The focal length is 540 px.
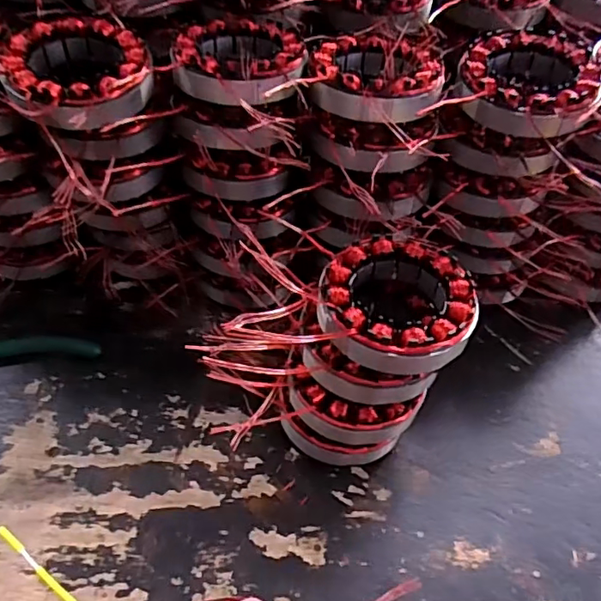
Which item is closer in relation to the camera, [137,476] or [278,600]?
[278,600]

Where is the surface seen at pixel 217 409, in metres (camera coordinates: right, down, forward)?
(-0.059, 0.078, 0.384)

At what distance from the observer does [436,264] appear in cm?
31.6

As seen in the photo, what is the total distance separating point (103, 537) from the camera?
32.2 cm

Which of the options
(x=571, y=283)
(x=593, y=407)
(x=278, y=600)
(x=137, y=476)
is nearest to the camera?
(x=278, y=600)

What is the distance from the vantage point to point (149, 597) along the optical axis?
301mm

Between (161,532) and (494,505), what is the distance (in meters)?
0.212

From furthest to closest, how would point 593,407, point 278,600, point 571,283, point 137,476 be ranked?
point 571,283 → point 593,407 → point 137,476 → point 278,600

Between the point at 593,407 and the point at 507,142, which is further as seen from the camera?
the point at 593,407

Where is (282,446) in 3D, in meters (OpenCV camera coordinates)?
(-0.012, 0.099, 0.367)

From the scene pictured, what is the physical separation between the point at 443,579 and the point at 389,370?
5.29 inches

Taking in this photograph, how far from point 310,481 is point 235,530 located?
0.057 m

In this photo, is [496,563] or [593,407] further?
[593,407]

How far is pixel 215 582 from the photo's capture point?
30.9 centimetres

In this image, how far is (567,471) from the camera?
37.0 cm

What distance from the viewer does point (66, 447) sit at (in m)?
0.356

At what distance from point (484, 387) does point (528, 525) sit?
0.103m

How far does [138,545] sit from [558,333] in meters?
0.337

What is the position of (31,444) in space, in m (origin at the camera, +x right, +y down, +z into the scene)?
(-0.178, 0.095, 0.355)

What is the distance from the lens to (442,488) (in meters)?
0.356

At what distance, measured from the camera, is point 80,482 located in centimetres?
34.0

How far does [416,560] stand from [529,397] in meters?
0.157

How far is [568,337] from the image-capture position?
17.47 inches
